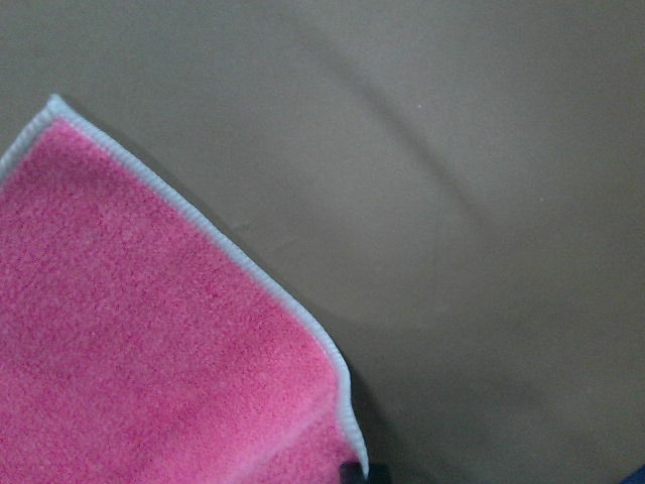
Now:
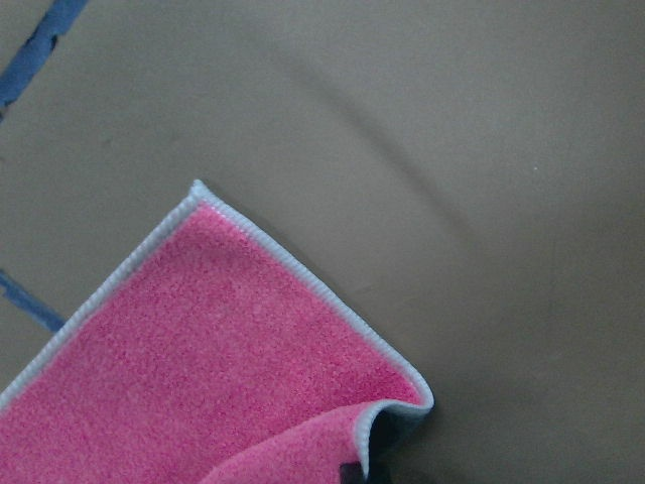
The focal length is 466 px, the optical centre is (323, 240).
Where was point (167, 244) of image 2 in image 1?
[25, 163]
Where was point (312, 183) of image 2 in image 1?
[177, 98]
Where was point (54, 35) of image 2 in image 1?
out of view
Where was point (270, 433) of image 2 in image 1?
[150, 368]
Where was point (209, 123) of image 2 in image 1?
[62, 31]
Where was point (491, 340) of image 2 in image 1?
[376, 271]
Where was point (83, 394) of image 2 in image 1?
out of view
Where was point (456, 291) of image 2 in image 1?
[336, 219]
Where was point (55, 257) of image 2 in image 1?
out of view
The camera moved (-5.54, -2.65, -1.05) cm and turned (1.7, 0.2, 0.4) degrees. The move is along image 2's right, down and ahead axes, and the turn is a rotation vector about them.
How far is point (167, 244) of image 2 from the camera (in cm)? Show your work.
In image 1: (25, 163)
Lens distortion: small
With the camera's turn undone = (25, 163) rotated by (-1.7, -0.2, -0.4) degrees = (24, 179)
Disparity in x = 24 - 167 = -143 px
Pixels from centre = 24 - 323 = -299 px
Depth = (focal length * move right - pixels from centre * move ahead) / disparity = (466 * (-5.54) - (-299) * (-1.05)) / (-143) = (-2581.64 - 313.95) / (-143) = -2895.59 / (-143) = 20.2 cm
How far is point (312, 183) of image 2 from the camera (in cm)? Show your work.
In image 1: (177, 98)
Lens distortion: small
With the camera's turn undone = (177, 98) rotated by (-1.7, -0.2, -0.4) degrees = (176, 114)
Disparity in x = 176 - 312 = -136 px
Pixels from centre = 176 - 323 = -147 px
Depth = (focal length * move right - pixels from centre * move ahead) / disparity = (466 * (-5.54) - (-147) * (-1.05)) / (-136) = (-2581.64 - 154.35) / (-136) = -2735.99 / (-136) = 20.1 cm
